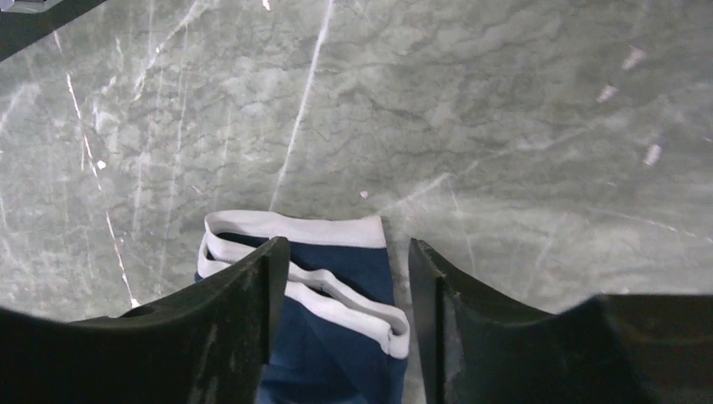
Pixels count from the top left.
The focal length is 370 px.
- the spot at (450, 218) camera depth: 18.7 cm
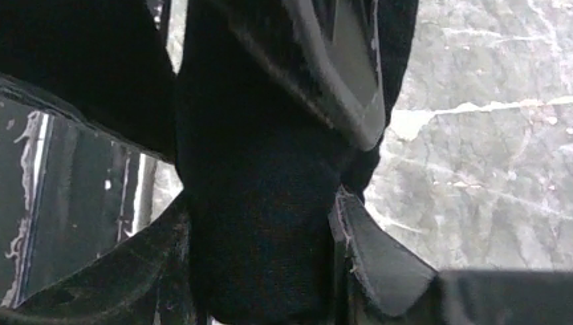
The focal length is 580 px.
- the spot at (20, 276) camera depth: 30.1 cm
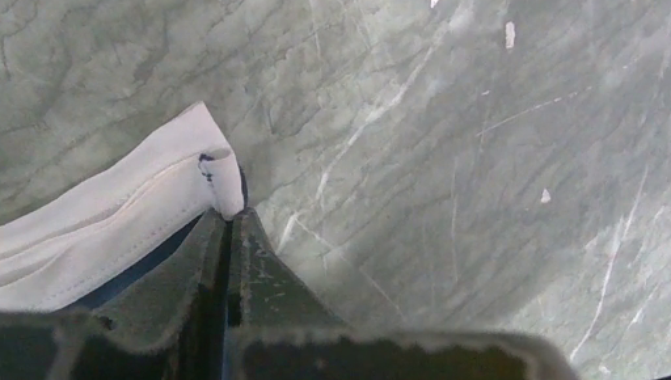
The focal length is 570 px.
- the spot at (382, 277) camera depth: 19.1 cm
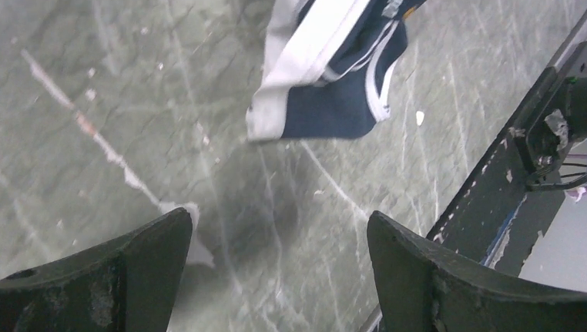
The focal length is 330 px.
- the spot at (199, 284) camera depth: 15.5 cm
